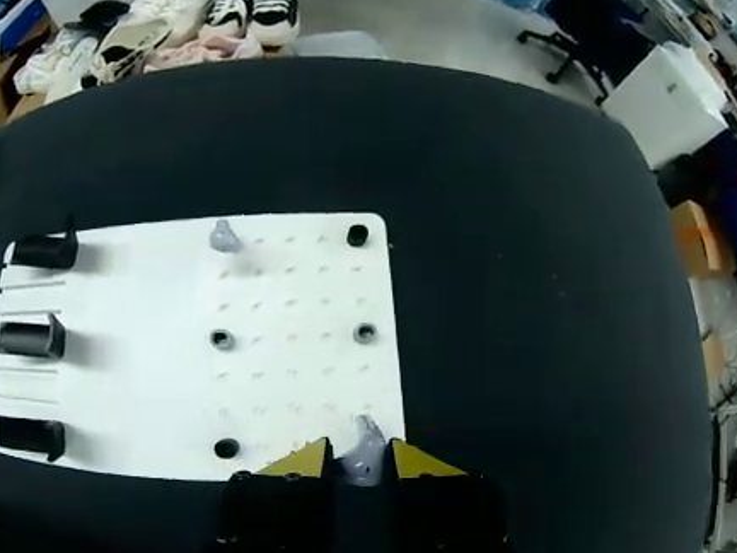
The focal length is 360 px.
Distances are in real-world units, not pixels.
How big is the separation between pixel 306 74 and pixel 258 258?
0.606 ft

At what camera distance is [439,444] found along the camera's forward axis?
0.649 feet

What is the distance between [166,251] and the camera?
19.9 centimetres

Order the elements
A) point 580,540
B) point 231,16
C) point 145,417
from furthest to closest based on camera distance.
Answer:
point 231,16
point 580,540
point 145,417

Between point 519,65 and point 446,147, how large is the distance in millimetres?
1911

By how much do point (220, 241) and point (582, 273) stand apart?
268mm

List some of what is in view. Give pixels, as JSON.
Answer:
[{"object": "small pale earbud", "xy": [362, 449]}]

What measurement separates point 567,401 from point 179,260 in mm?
280

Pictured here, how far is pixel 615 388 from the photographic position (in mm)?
233

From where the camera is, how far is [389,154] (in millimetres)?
262

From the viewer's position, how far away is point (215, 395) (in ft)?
0.586

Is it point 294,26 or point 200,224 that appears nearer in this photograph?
point 200,224

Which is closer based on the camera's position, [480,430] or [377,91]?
[480,430]

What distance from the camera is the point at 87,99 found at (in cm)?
24.1

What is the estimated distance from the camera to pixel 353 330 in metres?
0.205

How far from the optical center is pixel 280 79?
27.4cm

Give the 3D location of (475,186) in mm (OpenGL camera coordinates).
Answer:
(83, 71, -267)

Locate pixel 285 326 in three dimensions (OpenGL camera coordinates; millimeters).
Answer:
(-47, -28, -199)
